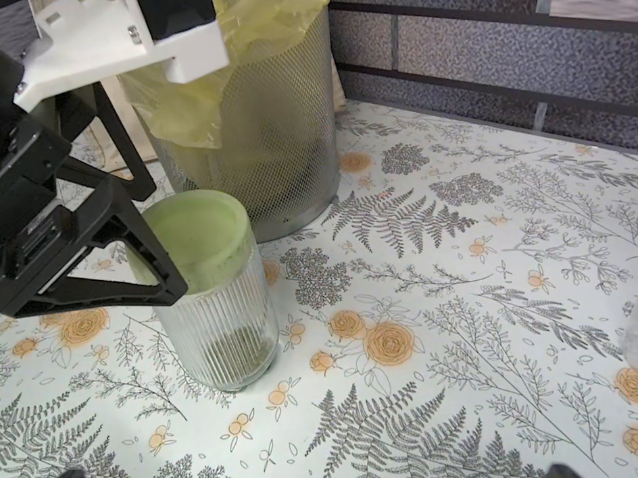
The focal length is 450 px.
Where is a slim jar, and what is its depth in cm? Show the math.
Position in the image: (219, 324)
Endpoints: (184, 192), (235, 390)
Span in pixels = sqrt((235 - 184)^2 + (390 - 192)^2) = 204 px
Physical span: about 14.9 cm
Depth = focal length * physical span / span in pixels = 450 * 14.9 / 204 = 32.9 cm
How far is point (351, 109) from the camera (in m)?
0.663
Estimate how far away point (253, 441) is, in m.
0.335
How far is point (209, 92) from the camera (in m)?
0.329
